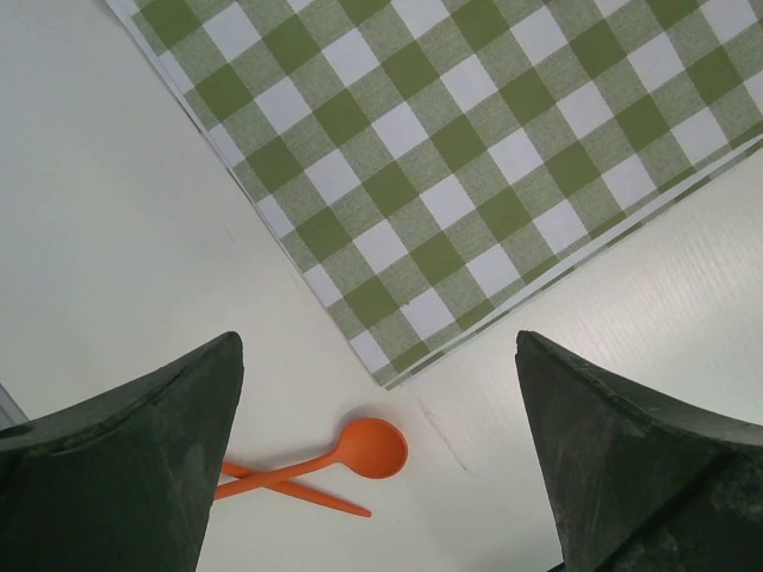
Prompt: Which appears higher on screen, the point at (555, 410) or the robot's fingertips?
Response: In the shot, the robot's fingertips appear higher than the point at (555, 410).

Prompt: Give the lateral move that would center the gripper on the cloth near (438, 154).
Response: Maybe 3 centimeters to the right.

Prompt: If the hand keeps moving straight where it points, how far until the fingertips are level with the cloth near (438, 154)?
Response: Approx. 16 centimeters.

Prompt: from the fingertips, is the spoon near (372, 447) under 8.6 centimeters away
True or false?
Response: false

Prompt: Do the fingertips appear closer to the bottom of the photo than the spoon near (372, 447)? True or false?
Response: False.

